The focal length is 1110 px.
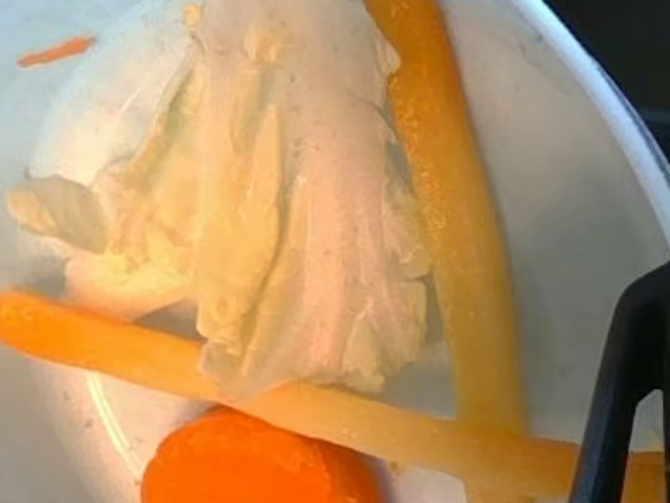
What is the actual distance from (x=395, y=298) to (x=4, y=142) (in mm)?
60

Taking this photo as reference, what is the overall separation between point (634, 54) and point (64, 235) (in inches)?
7.34

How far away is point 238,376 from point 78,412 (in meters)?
0.042

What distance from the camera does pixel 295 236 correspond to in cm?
14.2

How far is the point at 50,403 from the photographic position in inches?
7.00

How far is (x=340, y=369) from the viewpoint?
0.472 ft

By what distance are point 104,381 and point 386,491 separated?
4.7 centimetres

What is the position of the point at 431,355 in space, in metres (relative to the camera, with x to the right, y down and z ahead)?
(0.013, 0.013, 0.144)

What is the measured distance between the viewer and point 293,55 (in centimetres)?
14.0

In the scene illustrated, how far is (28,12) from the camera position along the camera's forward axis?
0.155 metres

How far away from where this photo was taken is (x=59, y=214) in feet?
0.548

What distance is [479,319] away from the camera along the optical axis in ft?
0.454

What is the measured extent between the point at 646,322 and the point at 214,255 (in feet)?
0.187

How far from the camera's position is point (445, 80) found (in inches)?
5.45

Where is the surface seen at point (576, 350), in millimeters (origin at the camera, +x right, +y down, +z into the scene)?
(32, 13, 144)

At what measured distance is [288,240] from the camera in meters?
0.142

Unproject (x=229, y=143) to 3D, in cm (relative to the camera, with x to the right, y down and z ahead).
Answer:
(-1.2, -1.3, 14.4)

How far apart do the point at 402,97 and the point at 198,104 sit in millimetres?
26
